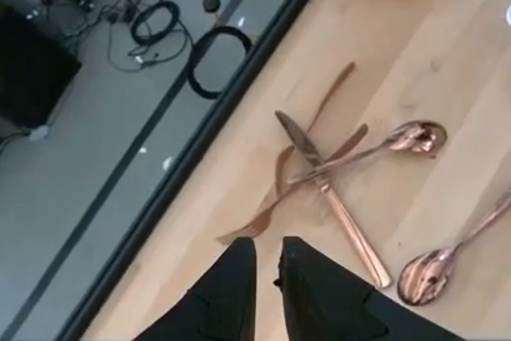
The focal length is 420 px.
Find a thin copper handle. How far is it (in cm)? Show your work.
Pixel: (362, 247)
Opposite edges: (324, 185), (387, 287)
Size in pixels = √((387 - 324)² + (287 - 185)²) = 120 px
Actual size ≈ 11.9 cm
Distance = focal length · actual size / size in pixels = 420 · 11.9 / 120 = 41.6 cm
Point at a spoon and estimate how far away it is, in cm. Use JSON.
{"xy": [426, 272], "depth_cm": 36.0}
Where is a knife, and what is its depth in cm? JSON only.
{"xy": [296, 132], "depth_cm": 48.1}
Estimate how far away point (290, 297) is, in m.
0.090
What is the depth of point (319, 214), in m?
0.437
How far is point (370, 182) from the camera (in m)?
0.423
